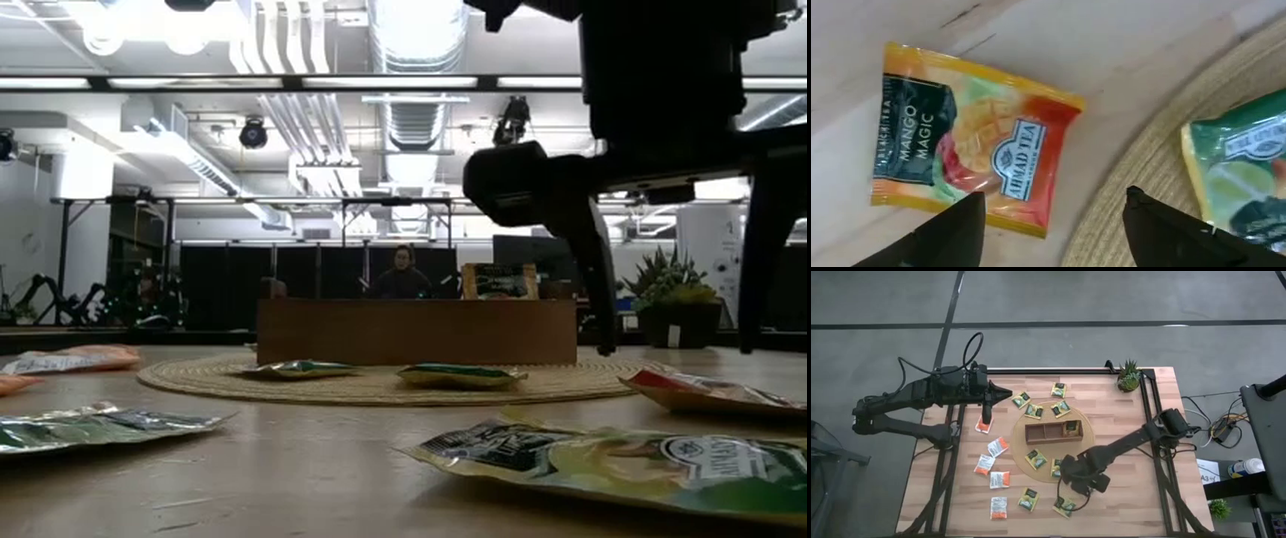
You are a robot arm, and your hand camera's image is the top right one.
For alignment with the green-yellow packet at pixel (1260, 172), the direction of travel is right.
Depth-wise, along the approach, the green-yellow packet at pixel (1260, 172) lies in front of the fingers by 2.3 cm.
